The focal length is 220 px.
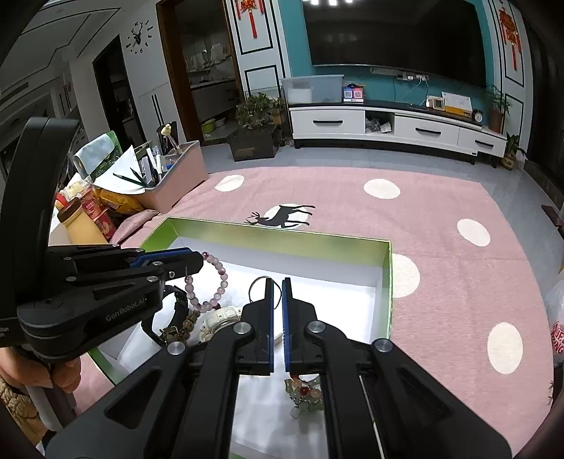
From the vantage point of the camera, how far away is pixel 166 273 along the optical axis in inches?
5.25

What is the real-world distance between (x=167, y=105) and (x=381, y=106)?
2.350 meters

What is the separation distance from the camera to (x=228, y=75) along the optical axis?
3108mm

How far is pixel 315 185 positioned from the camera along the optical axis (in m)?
0.413

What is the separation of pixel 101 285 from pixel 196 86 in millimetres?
3244

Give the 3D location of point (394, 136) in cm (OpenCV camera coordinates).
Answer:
(91.2, -72.9, 142.9)

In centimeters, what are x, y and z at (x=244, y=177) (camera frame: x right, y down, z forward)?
(-7.8, -11.9, 48.1)

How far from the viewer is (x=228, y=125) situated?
120.44 inches

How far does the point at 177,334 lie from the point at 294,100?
1.747m

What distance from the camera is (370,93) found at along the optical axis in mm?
1506

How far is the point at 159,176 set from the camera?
0.419 meters

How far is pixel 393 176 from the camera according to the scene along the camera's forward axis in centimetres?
39.2

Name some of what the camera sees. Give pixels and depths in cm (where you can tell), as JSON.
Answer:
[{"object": "white floor", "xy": [347, 306], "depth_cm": 21.2}, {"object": "bracelet", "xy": [220, 279]}, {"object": "white watch", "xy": [220, 318], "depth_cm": 18.1}, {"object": "yellow bottle", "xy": [83, 226]}]

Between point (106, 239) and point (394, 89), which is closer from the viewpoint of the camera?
point (106, 239)

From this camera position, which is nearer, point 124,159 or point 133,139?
point 124,159

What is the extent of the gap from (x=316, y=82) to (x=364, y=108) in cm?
41.9

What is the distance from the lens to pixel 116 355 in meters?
0.180
